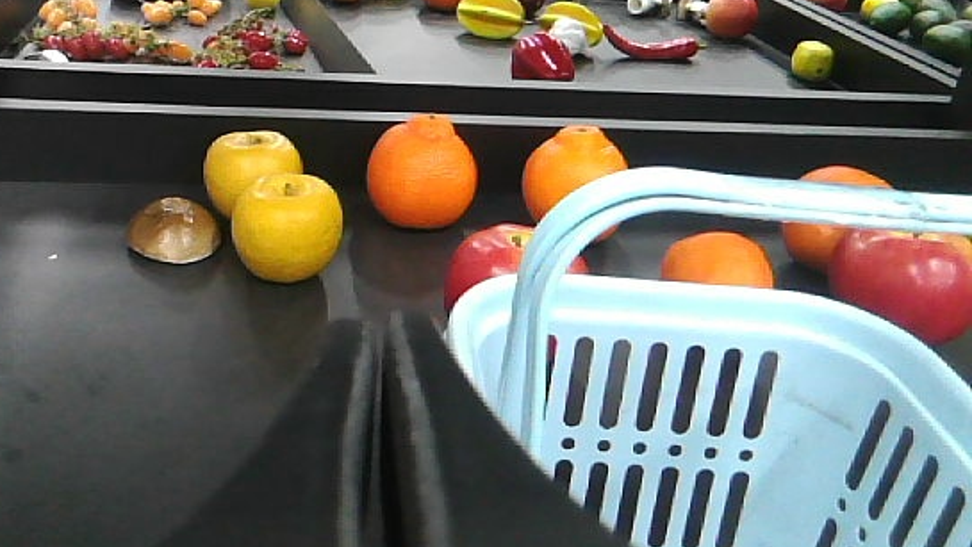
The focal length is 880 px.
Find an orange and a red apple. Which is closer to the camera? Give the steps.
Orange: at (423, 166), depth: about 72.5 cm
Red apple: at (906, 277), depth: about 60.4 cm
Compare the depths: 60.4 < 72.5
Closer: red apple
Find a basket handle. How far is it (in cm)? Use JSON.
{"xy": [628, 193], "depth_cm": 24.5}
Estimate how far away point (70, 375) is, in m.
0.545
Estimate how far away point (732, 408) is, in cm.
40.6
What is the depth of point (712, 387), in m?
0.402
